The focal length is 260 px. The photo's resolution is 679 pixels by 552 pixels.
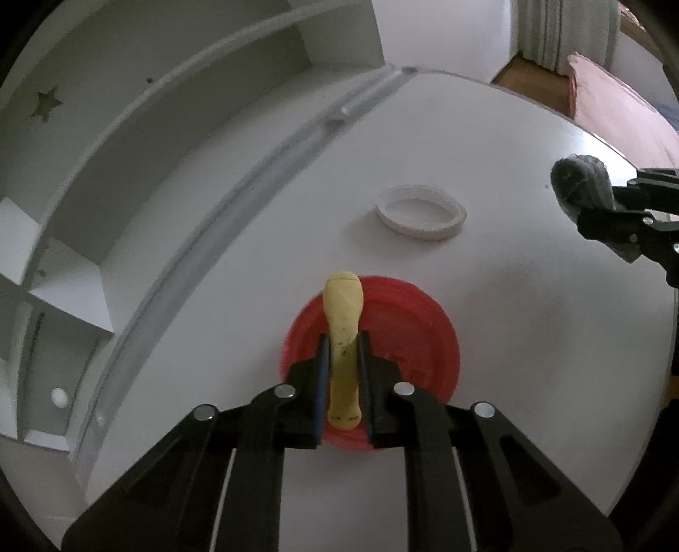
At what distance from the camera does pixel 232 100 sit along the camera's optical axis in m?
0.295

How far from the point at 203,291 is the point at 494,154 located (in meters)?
0.265

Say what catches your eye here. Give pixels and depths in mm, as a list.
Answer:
- red bowl [407,340]: 126 mm

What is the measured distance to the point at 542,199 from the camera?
15.0cm

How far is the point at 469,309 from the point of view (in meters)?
0.135

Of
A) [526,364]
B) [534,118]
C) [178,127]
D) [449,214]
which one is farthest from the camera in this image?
[178,127]

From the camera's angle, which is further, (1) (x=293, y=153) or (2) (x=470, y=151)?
(1) (x=293, y=153)

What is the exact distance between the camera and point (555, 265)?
0.130 metres

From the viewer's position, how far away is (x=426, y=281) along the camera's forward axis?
0.148 metres

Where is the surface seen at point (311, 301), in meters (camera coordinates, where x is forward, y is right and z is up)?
(0.130, -0.014, -0.012)

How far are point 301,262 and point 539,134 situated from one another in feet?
0.875

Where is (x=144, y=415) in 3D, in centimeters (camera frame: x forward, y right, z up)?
(14.9, -16.4, -11.6)

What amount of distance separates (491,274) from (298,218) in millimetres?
139

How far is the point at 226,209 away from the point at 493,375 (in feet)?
0.789

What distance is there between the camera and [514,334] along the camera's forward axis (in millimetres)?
122

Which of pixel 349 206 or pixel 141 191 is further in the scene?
pixel 141 191

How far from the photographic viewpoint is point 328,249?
0.567 feet

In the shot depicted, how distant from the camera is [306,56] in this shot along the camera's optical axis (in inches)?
12.95
